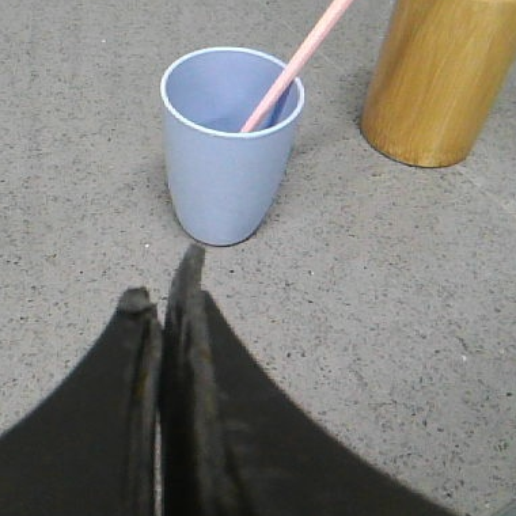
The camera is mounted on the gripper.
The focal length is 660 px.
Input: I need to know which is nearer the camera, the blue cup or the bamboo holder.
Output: blue cup
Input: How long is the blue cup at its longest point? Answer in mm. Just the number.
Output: 119
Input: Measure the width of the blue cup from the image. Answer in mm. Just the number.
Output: 70
